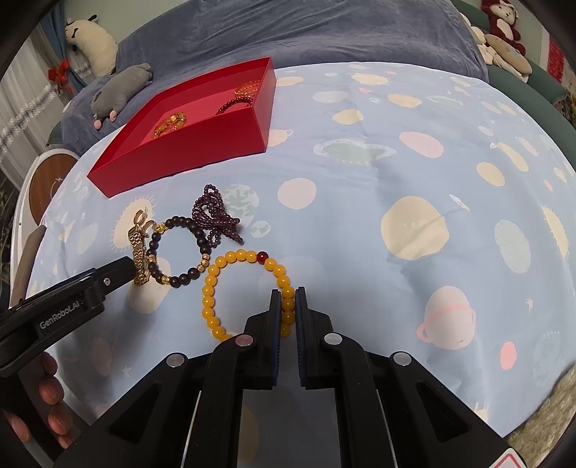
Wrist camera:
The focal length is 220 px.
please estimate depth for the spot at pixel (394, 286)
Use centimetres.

11.6 centimeters.

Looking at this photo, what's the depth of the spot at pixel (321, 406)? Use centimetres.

9.2 centimeters.

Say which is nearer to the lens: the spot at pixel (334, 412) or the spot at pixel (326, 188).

The spot at pixel (334, 412).

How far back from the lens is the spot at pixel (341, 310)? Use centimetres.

11.7 centimeters.

